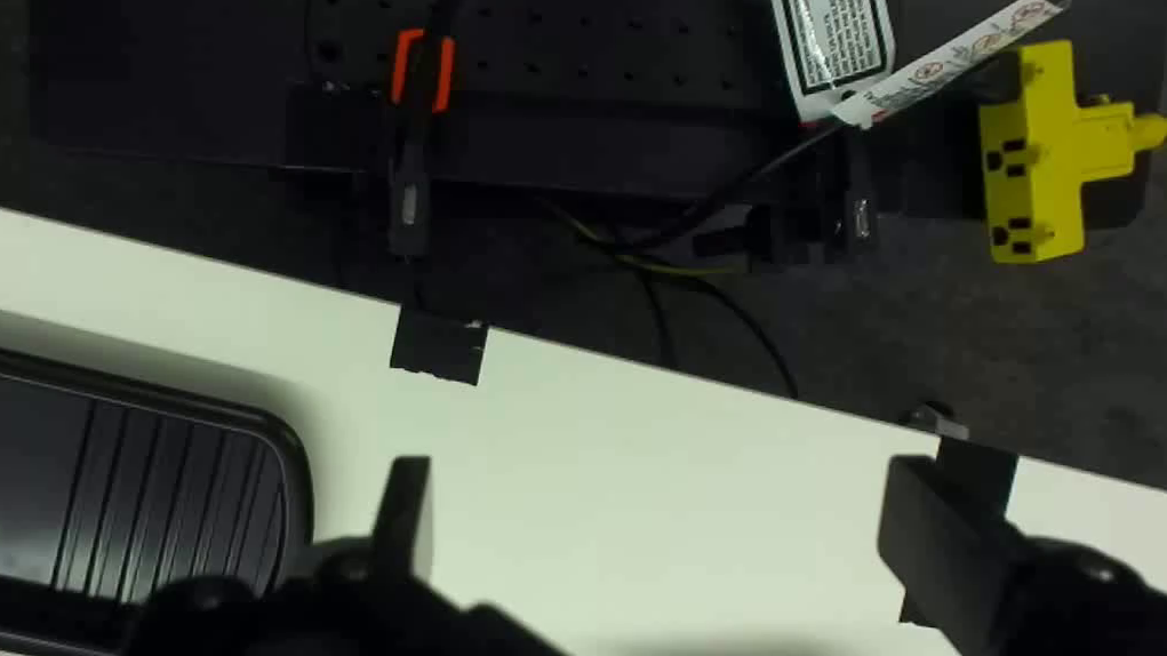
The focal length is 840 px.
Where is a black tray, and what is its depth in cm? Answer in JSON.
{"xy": [22, 486], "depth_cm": 46.8}
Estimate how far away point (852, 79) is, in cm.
42.2
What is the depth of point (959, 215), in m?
0.478
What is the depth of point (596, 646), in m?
0.496
